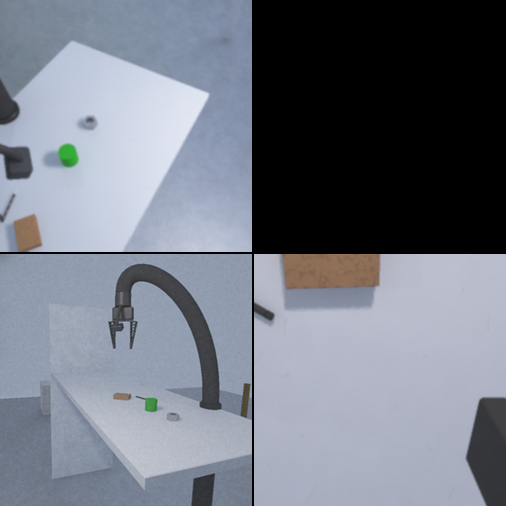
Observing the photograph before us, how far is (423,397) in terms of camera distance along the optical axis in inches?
15.11

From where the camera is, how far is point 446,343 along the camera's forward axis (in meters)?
0.355

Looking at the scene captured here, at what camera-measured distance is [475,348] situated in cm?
36.1

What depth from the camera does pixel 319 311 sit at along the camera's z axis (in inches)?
12.87

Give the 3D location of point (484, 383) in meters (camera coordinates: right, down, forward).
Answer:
(0.097, 0.003, 0.382)

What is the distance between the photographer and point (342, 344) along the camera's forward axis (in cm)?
34.5

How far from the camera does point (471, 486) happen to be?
0.453m

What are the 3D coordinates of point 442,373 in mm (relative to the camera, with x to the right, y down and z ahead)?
(57, -6, 372)

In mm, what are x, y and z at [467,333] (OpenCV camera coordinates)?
(76, -41, 352)

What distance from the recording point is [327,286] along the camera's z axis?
0.294m

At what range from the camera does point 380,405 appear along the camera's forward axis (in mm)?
384

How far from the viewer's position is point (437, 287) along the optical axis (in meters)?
0.327
